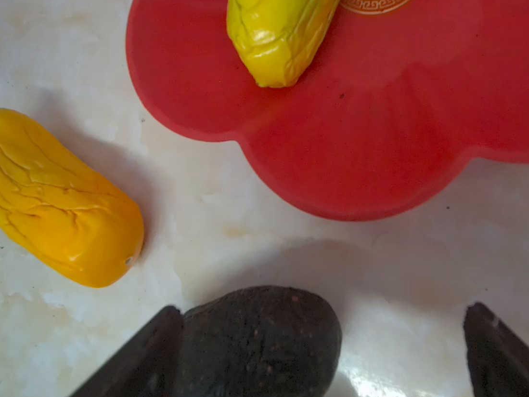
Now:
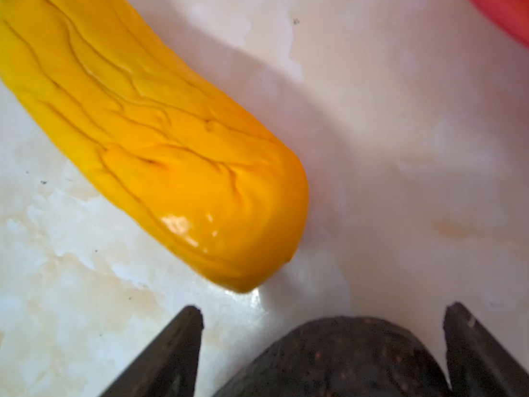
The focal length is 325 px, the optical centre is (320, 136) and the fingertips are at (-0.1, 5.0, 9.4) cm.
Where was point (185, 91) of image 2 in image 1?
[59, 174]
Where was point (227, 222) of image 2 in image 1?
[70, 243]
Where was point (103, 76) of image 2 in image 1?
[13, 174]
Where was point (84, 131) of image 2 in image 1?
[0, 205]
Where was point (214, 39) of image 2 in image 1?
[98, 139]
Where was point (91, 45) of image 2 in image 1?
[9, 158]
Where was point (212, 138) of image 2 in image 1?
[66, 198]
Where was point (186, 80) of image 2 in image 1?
[64, 168]
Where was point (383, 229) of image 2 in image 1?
[196, 238]
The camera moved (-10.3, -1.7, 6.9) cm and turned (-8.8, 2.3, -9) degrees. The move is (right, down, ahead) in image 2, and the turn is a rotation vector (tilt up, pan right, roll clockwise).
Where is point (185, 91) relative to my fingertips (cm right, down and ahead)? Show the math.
In image 1: (59, 174)
Lens distortion: small
With the camera's turn undone = (59, 174) rotated by (8.8, -2.3, 9) degrees = (37, 81)
Shift in x = 37 − 185 = -148 px
Pixels from centre = 37 − 320 = -283 px
Depth = (focal length × move right − pixels from centre × move ahead) ÷ shift = (325 × (-10.3) − (-283) × 6.9) ÷ (-148) = (-3347.5 − (-1952.7)) ÷ (-148) = -1394.8 ÷ (-148) = 9.4 cm
Right of the camera = (x − centre x) × depth ÷ focal length = (185 − 320) × 9.4 ÷ 325 = -3.9 cm
Down from the camera = (y − centre y) × depth ÷ focal length = (91 − 136) × 9.4 ÷ 325 = -1.3 cm
From the fingertips = (right, down, depth) − fingertips = (-3.9, -1.3, 9.4) − (-0.1, 5.0, 9.4) = (-3.8, -6.3, 0.0) cm
Would closing now pinch that exact spot? no
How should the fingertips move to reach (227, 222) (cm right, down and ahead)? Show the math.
In image 1: (70, 243)
Lens distortion: small
With the camera's turn undone = (70, 243) rotated by (8.8, -2.3, 9) degrees = (46, 152)
Shift in x = 46 − 227 = -181 px
Pixels from centre = 46 − 320 = -274 px
Depth = (focal length × move right − pixels from centre × move ahead) ÷ shift = (325 × (-10.3) − (-274) × 6.9) ÷ (-181) = (-3347.5 − (-1890.6)) ÷ (-181) = -1456.9 ÷ (-181) = 8.0 cm
Right of the camera = (x − centre x) × depth ÷ focal length = (227 − 320) × 8.0 ÷ 325 = -2.3 cm
Down from the camera = (y − centre y) × depth ÷ focal length = (222 − 136) × 8.0 ÷ 325 = 2.1 cm
From the fingertips = (right, down, depth) − fingertips = (-2.3, 2.1, 8.0) − (-0.1, 5.0, 9.4) = (-2.2, -2.9, -1.4) cm
Would closing now pinch that exact spot? no
